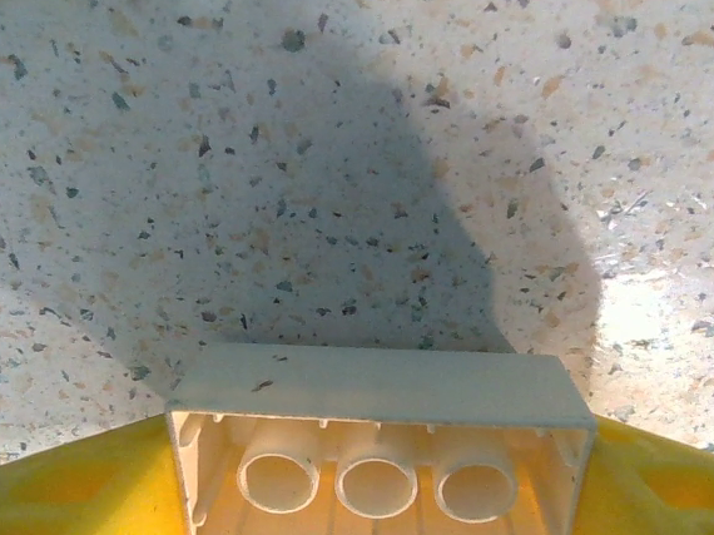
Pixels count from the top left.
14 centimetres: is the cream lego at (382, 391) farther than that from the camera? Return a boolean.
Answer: false
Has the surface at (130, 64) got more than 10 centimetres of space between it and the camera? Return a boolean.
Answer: false
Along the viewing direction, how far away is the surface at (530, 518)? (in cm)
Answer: 8.3
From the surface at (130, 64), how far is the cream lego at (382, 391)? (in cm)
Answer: 6.6
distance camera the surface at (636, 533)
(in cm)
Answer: 6.3
